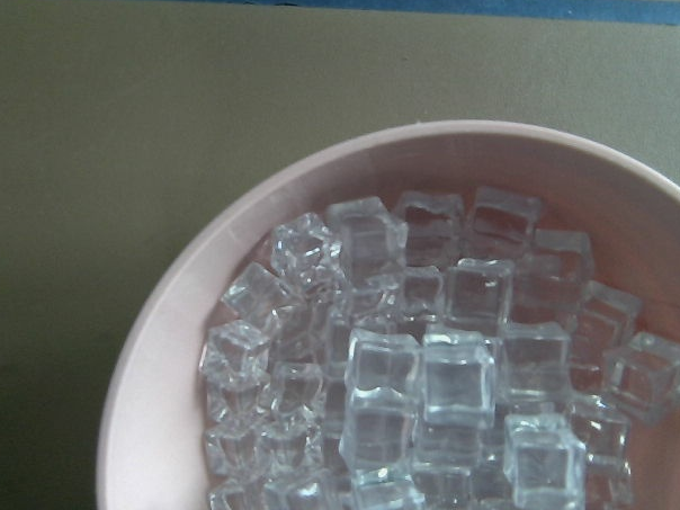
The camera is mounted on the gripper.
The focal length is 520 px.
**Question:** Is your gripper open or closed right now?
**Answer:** I can't tell, because no part of my gripper is visible in this view.

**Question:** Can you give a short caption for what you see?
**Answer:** Clear cubes in a pink bowl

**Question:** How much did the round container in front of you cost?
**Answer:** I can't tell its price from what I can see.

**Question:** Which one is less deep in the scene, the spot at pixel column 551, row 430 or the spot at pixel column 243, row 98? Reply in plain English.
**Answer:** The spot at pixel column 551, row 430 is in front.

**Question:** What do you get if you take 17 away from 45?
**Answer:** 28

